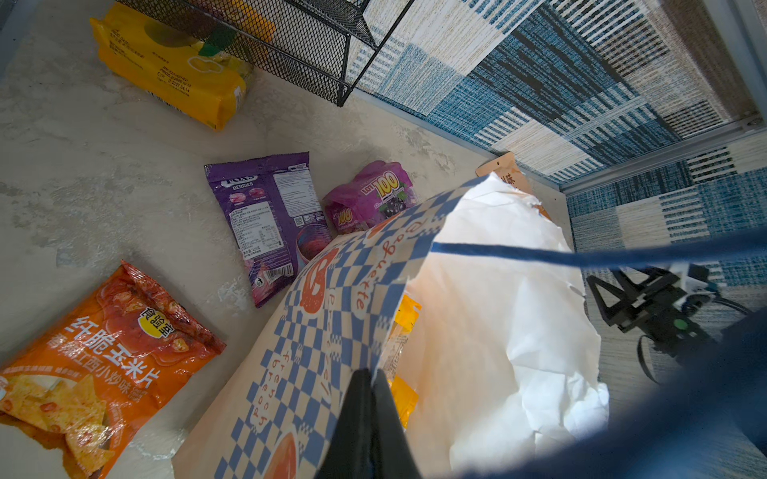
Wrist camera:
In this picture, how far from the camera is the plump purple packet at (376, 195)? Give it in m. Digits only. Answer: 0.383
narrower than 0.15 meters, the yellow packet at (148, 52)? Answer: yes
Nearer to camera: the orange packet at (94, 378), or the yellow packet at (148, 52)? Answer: orange packet
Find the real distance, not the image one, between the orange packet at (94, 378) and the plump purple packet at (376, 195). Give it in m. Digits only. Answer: 0.338
